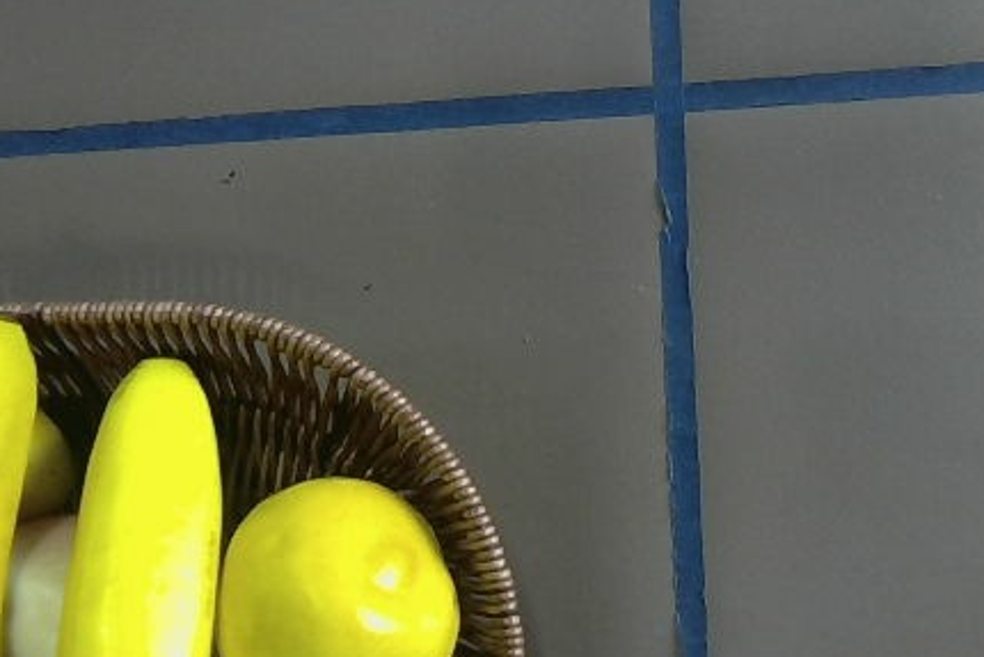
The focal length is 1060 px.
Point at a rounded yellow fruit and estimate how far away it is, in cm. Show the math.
Location: (339, 610)
Edge pixels: (221, 655), (443, 563)
Apparent size = sqrt((443 - 221)**2 + (655 - 563)**2) = 240 px
Actual size ~ 6.8 cm
Distance = focal length * actual size / apparent size = 1060 * 6.8 / 240 = 30.0 cm
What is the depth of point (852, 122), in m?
0.36
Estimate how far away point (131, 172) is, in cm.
38.8
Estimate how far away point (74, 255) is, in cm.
39.0
